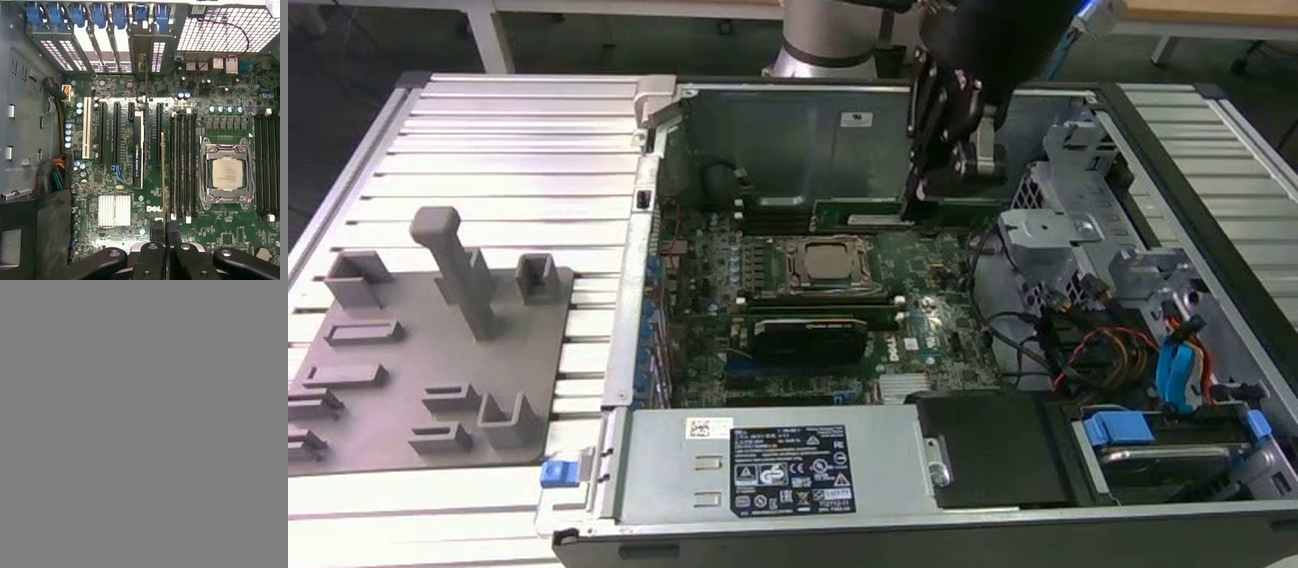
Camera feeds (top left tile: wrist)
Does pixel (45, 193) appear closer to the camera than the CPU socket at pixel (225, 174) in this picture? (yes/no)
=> Yes
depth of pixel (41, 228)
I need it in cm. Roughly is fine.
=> 22
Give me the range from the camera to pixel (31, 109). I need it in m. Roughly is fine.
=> 0.25
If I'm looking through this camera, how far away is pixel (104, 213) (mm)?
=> 314
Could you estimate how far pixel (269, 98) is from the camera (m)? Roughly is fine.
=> 0.33
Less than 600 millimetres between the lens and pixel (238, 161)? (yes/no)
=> Yes
